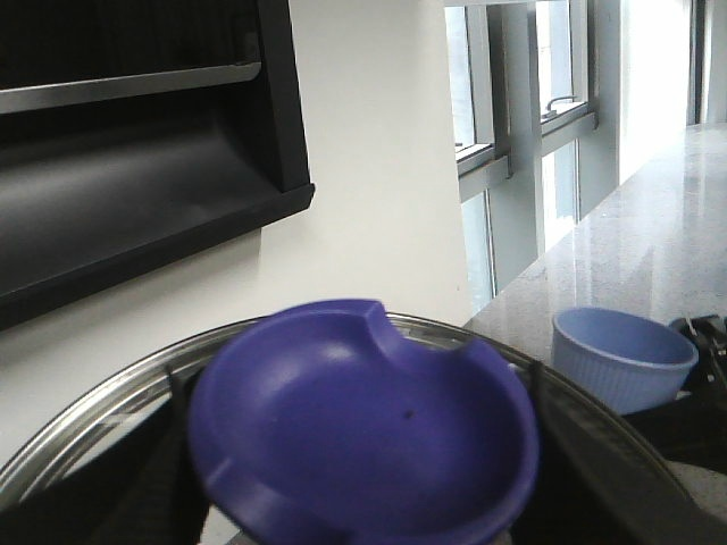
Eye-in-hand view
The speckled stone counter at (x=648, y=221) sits 123 centimeters from the camera.
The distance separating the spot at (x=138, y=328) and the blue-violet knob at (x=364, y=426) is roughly 39 centimeters.
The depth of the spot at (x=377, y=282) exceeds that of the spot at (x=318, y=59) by 14 centimeters.
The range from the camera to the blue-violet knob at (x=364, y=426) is 11 centimeters.
